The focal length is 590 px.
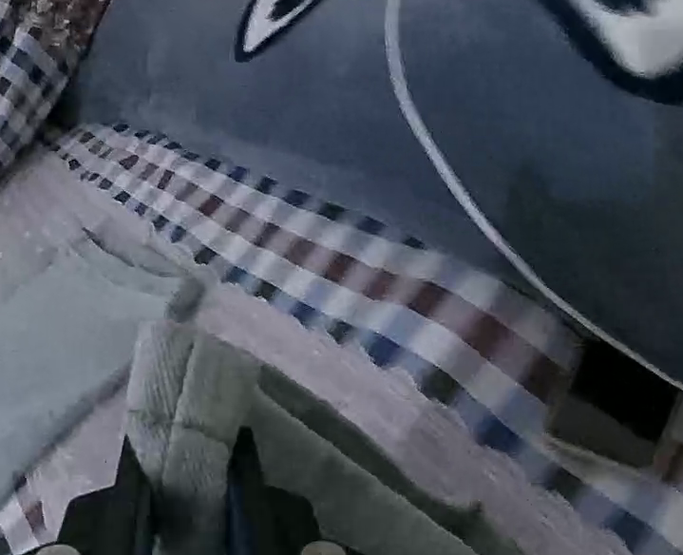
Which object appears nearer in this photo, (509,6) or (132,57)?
(509,6)

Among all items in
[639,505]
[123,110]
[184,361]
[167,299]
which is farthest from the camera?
[123,110]

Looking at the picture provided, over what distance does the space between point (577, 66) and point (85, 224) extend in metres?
0.586

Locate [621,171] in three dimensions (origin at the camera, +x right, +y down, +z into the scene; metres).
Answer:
(0.142, -0.051, 0.265)

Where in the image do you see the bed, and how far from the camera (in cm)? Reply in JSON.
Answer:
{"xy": [451, 442], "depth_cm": 33.2}

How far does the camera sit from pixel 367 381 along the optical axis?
37.5cm

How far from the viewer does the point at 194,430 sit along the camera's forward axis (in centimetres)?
10.4

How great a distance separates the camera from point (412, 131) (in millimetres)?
363

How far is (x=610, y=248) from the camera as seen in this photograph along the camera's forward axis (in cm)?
28.4

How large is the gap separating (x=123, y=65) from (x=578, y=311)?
716mm

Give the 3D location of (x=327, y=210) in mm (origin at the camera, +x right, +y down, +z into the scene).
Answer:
(-12, -59, 524)

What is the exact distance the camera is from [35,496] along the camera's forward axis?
39.8cm

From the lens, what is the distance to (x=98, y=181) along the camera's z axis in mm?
730

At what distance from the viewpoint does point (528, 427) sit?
0.327 metres

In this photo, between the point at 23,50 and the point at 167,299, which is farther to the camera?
the point at 23,50

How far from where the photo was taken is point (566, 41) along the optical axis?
27.8 centimetres

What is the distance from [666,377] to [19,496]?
0.472m

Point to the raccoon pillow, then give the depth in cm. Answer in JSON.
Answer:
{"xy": [531, 82], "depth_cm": 29.5}

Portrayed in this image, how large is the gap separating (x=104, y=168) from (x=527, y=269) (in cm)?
61.2
